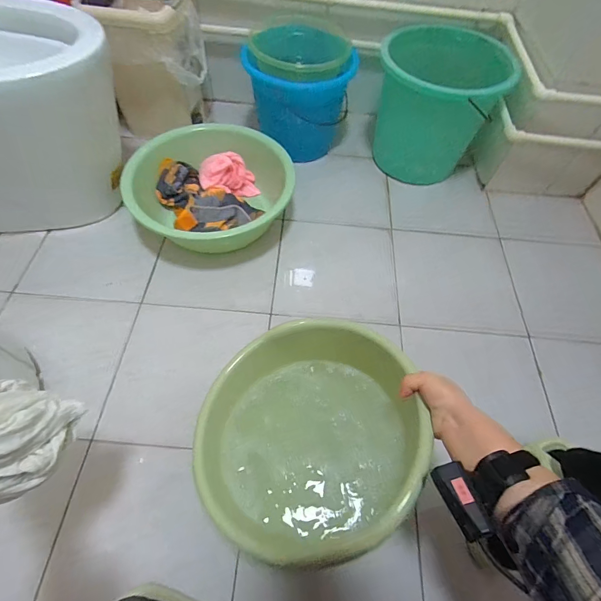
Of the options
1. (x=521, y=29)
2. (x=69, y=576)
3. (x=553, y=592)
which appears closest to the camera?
(x=553, y=592)

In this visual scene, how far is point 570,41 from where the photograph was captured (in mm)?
895

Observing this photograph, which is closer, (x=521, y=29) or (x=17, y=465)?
(x=17, y=465)

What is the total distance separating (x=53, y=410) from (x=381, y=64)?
3.444 feet

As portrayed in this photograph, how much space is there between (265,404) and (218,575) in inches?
11.00

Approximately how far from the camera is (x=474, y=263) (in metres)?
0.956

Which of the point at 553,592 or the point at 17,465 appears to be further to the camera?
the point at 17,465

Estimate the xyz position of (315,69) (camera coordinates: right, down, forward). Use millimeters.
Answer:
(45, -677, 1030)

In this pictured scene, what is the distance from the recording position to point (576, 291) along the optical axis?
3.345 ft

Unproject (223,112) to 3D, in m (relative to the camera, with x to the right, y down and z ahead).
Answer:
(-0.294, -0.715, 1.337)

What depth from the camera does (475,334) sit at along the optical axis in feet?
2.610

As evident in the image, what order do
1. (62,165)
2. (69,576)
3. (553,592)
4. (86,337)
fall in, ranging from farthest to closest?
(62,165) > (86,337) > (69,576) > (553,592)

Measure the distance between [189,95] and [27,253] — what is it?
653mm

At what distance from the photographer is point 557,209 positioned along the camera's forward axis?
1.225m

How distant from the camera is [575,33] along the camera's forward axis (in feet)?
2.875

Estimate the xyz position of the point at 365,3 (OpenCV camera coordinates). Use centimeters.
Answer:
(20.4, -93.6, 110.4)

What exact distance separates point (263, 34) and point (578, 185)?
1116 mm

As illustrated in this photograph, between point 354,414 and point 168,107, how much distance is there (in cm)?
111.2

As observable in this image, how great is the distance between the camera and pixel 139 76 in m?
1.070

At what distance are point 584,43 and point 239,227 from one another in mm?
967

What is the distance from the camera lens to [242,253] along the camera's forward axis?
0.954m

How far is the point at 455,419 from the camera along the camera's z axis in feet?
1.415

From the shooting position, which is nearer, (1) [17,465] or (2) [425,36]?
(1) [17,465]
